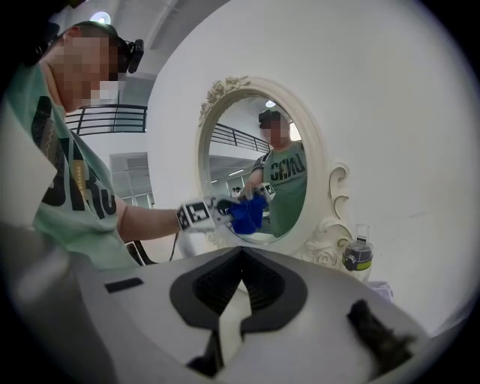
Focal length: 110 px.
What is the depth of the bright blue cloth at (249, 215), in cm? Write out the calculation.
True size ≈ 10.4 cm
Endpoints: (232, 223), (261, 211)
Size in the image = √((261 - 232)² + (223 - 211)²) = 31 px
Distance = focal length × true size / size in the image = 110 × 10.4 / 31 = 36.9 cm
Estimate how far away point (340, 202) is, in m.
0.197
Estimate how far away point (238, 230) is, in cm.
35.5
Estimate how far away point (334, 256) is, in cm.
20.3
